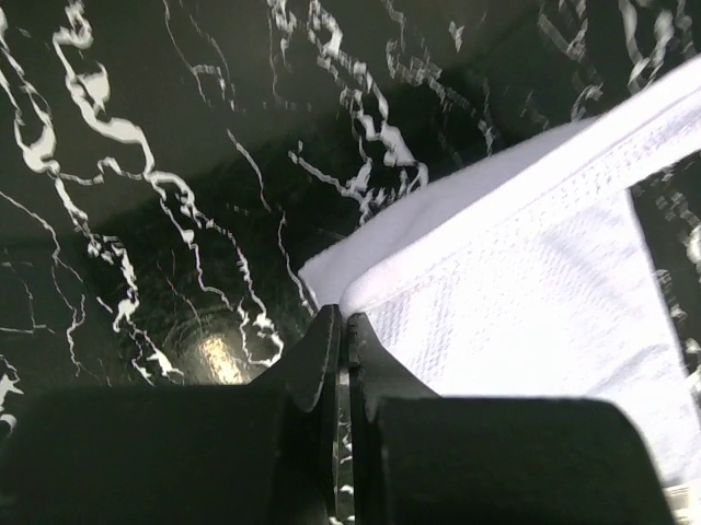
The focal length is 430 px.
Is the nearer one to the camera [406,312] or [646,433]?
[406,312]

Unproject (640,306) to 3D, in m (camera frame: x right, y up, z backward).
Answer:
(0.219, -0.031, -0.322)

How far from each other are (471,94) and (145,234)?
0.739 feet

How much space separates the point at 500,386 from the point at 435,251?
7.53 inches

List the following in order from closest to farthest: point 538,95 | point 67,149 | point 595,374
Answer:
1. point 67,149
2. point 538,95
3. point 595,374

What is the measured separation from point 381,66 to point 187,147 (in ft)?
0.427

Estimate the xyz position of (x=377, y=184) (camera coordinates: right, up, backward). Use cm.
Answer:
(1.6, 5.3, -27.5)

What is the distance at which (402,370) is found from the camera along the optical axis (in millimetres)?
91

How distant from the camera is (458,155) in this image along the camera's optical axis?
284 mm

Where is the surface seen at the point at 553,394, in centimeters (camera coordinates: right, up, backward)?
(14.9, -9.4, -31.3)

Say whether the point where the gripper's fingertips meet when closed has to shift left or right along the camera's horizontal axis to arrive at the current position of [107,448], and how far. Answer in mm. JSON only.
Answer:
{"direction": "left", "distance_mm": 16}

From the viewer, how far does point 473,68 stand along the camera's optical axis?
0.280 metres

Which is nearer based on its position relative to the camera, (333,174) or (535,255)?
(333,174)

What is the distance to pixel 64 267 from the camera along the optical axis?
9.66 inches

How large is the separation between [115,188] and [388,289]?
0.612 feet

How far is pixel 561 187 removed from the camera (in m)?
0.166

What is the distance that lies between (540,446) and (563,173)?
158mm

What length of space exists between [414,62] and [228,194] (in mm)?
145

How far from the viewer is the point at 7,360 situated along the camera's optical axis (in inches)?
9.62

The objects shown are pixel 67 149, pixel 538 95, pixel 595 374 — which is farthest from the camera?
pixel 595 374

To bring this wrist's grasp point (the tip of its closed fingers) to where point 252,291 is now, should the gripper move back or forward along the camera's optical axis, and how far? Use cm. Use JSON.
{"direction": "forward", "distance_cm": 11.8}

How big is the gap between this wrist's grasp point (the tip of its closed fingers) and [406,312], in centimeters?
13.9

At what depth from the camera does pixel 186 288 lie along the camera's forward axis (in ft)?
0.851

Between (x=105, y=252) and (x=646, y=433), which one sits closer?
(x=105, y=252)

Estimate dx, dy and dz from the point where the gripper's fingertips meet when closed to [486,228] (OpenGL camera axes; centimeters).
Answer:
(5.1, 3.3, -0.8)

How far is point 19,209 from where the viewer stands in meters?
0.238

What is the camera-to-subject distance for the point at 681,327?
331 mm
